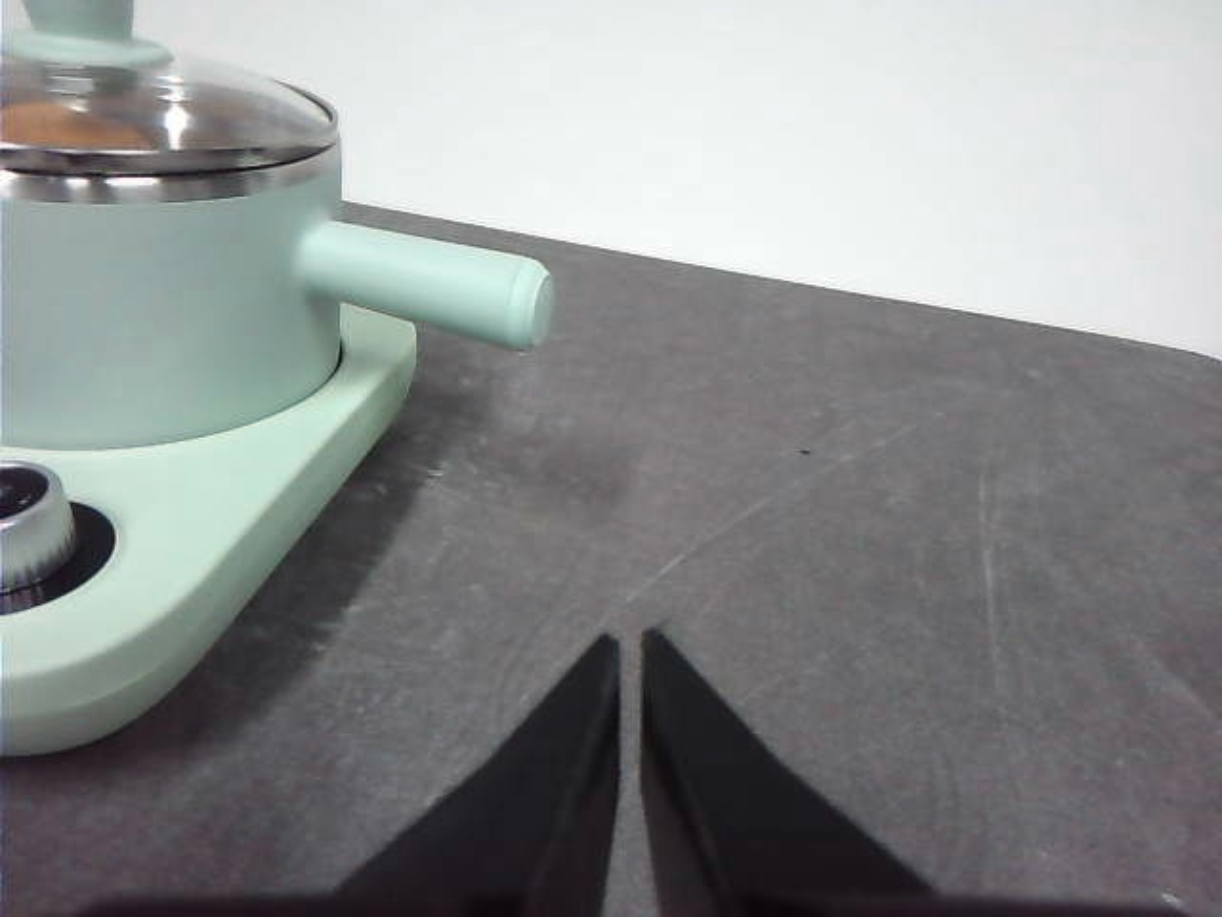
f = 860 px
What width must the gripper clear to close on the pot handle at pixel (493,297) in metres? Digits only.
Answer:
0.028
